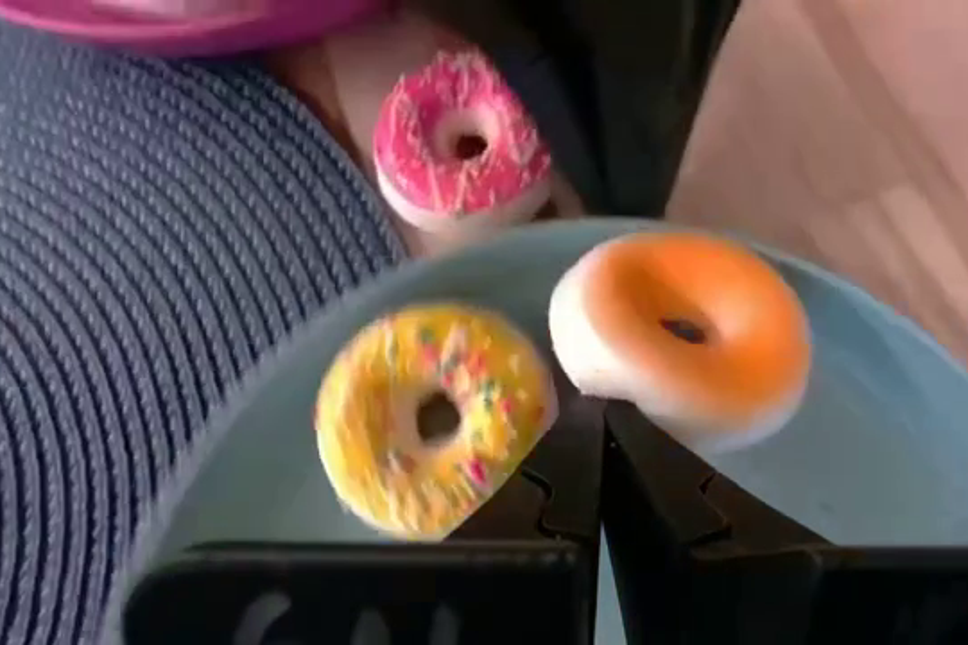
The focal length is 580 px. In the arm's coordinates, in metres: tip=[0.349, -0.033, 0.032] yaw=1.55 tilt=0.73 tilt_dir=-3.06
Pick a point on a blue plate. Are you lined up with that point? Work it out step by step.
Blue plate: at (909, 468)
Where the gripper would land if lowered straight down: (609, 452)
Offset right in the image ≈ 0.068 m
Offset up in the image ≈ -0.005 m
Image right, in the arm's axes = (cos(yaw), sin(yaw)) = (cos(1.55), sin(1.55)) = (0.021, 1.000)
Image up, in the arm's axes = (-sin(yaw), cos(yaw)) = (-1.000, 0.021)
Move = offset right × image right + offset up × image up = 0.068 × (0.021, 1.000) + (-0.005) × (-1.000, 0.021) = (0.006, 0.068) m
New position = tip + move = (0.349, -0.033) + (0.006, 0.068) = (0.355, 0.035) m
Length of the move = √(0.006² + 0.068²) = 0.068 m
Lined up (within 0.02 m)? 0.068 ≥ 0.02, so no
